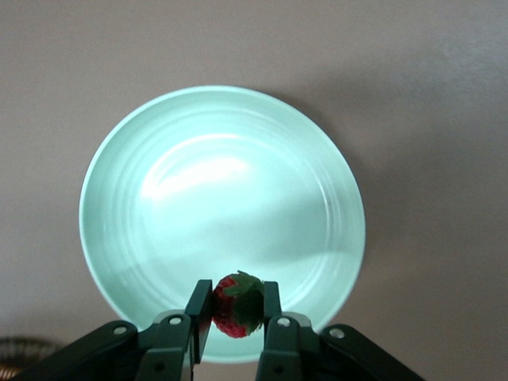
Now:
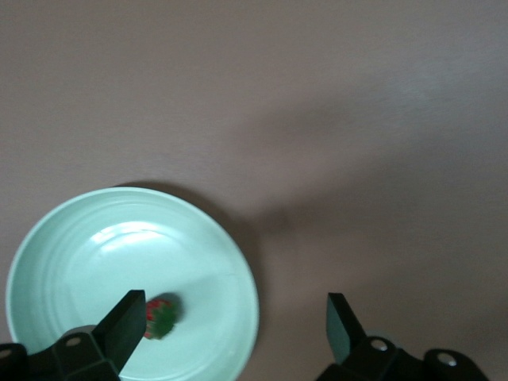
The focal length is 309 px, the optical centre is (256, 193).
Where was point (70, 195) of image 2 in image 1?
[144, 103]
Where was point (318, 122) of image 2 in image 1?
[458, 15]
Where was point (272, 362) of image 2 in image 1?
[366, 308]
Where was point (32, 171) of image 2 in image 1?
[102, 73]
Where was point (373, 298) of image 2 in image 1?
[497, 242]
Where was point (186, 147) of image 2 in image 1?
[286, 45]
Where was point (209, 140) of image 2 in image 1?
[316, 37]
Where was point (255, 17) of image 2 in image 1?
out of view
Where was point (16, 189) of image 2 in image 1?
[84, 94]
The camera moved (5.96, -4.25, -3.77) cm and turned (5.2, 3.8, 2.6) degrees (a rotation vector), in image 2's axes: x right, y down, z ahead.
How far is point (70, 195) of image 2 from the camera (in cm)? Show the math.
Same point in image 1: (144, 103)
Lens distortion: small
With the camera's turn undone = (144, 103) rotated by (-5.2, -3.8, -2.6) degrees = (120, 136)
Shift in y = 136 - 195 = -59 px
Pixels from centre = 136 - 193 = -57 px
Depth = (focal length · move down - pixels from centre · move ahead) / shift = (309 · (-4.25) - (-57) · (-3.77)) / (-59) = (-1313.25 - 214.89) / (-59) = -1528.14 / (-59) = 25.9 cm
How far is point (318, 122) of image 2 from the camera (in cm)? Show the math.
Same point in image 1: (458, 15)
Lens distortion: small
With the camera's turn undone = (458, 15) rotated by (-5.2, -3.8, -2.6) degrees = (415, 49)
Shift in x = 415 - 318 = 97 px
Pixels from centre = 415 - 256 = 159 px
Depth = (focal length · move right - pixels from centre · move ahead) / shift = (309 · 5.96 - 159 · (-3.77)) / 97 = (1841.64 - (-599.43)) / 97 = 2441.07 / 97 = 25.2 cm
